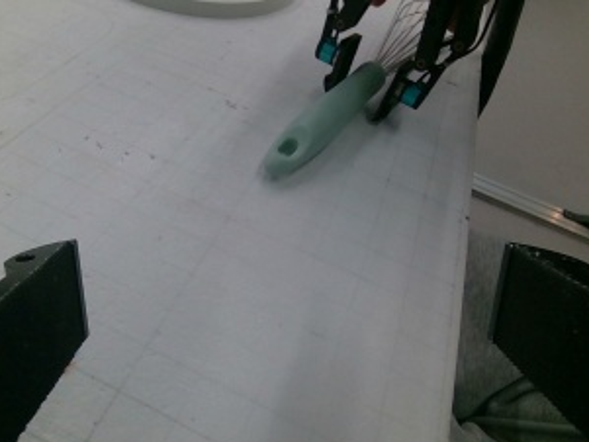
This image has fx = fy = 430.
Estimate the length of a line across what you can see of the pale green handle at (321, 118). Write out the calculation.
Physical size ≈ 2.4 cm
Endpoints: (311, 108), (338, 134)
Size in pixels = √((338 − 311)² + (134 − 108)²) = 37 px
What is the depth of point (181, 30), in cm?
33.9
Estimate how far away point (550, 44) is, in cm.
209.3
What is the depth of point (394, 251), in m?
0.226
